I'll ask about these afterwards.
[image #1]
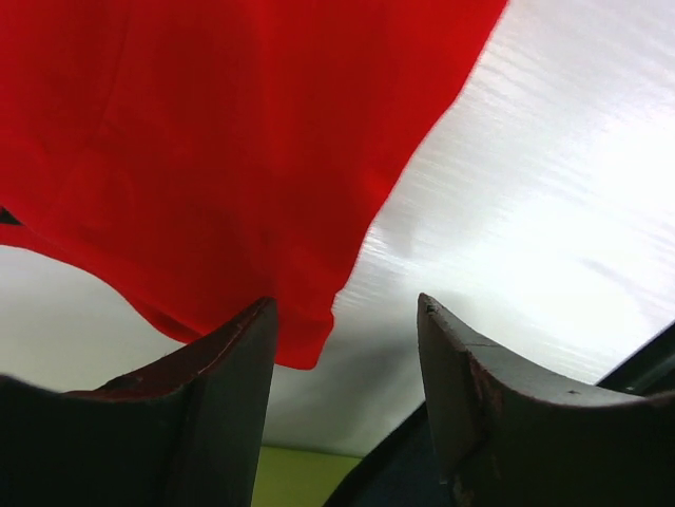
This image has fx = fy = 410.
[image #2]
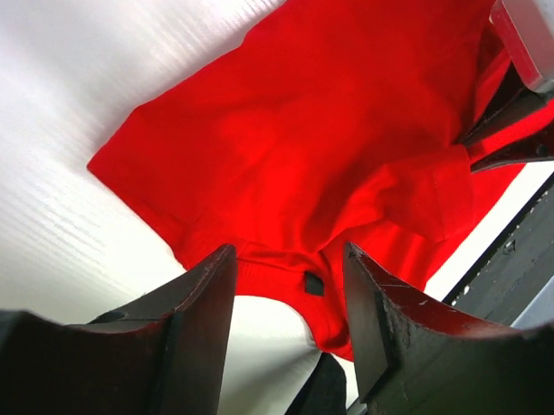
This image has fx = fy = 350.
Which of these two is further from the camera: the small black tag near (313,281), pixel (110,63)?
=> The small black tag near (313,281)
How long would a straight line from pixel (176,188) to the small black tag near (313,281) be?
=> 12.1 centimetres
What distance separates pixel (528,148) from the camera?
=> 20.7 centimetres
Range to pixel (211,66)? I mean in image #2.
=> 18.3 centimetres
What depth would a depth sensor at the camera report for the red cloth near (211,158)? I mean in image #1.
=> 12.9 centimetres
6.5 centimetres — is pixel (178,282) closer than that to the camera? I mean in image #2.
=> No
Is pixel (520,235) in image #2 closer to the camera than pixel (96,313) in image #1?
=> No
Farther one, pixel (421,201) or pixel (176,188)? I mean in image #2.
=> Pixel (421,201)
